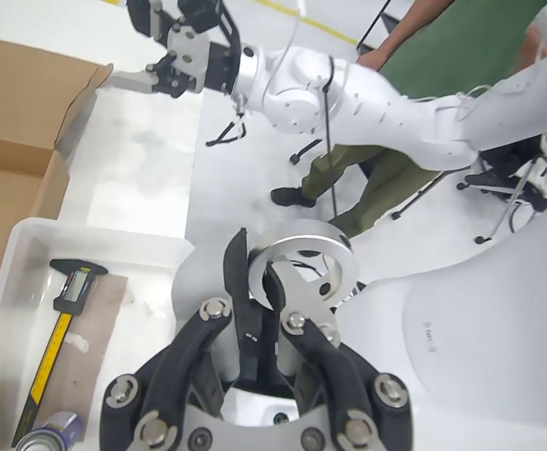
Measured from the camera, point (13, 75) is 16.4 inches away.
The range from the camera to the caliper @ (59, 335) is 12.1 inches.
Depth comparison of the small can @ (42, 445) and point (490, 202): the farther is point (490, 202).
The range from the camera to point (80, 270) is 13.6 inches.
The straight-line distance between the small can @ (42, 445) and the caliper @ (59, 335) is 5.6 inches.
Point (470, 324) and point (490, 202) are 111.8 inches apart.
The camera is separated from point (331, 212) by 64.3 inches.
The estimated depth of point (524, 218) from the camera is 94.8 inches.
